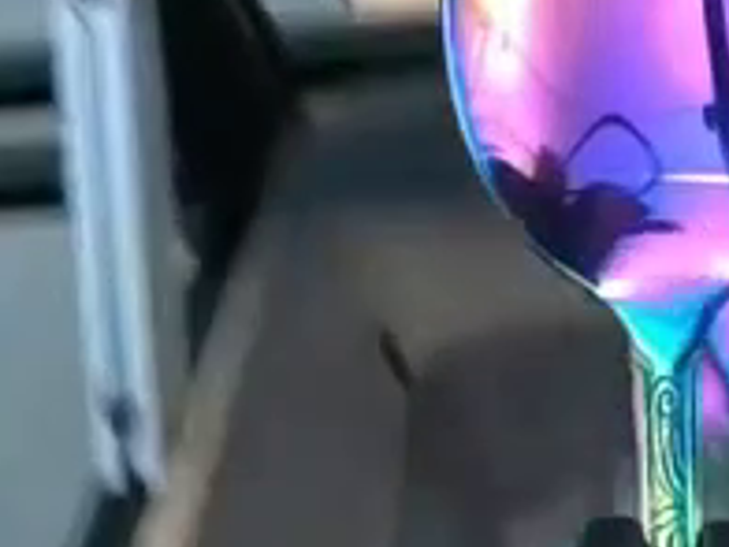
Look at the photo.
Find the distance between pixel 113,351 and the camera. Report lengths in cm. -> 34.5
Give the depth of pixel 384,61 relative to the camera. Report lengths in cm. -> 41.8
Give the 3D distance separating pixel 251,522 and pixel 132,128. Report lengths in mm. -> 108
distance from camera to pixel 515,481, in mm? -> 302
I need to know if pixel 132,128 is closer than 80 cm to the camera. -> yep
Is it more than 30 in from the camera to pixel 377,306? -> nope
